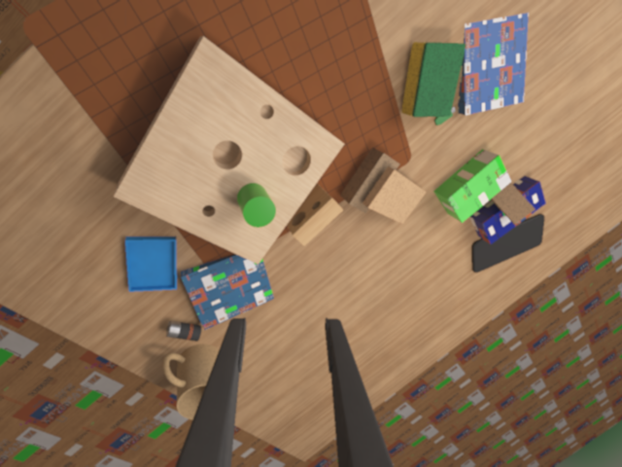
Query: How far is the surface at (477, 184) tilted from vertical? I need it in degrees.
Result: 90°
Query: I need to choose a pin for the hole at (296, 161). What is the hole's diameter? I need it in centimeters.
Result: 4cm
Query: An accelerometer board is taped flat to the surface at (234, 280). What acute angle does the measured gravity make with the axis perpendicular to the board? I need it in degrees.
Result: 8°
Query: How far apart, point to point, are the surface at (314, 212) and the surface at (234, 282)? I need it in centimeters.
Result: 18cm
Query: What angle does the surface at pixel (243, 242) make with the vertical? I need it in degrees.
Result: 90°
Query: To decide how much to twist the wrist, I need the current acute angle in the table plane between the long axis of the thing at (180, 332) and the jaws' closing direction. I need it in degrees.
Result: 25°
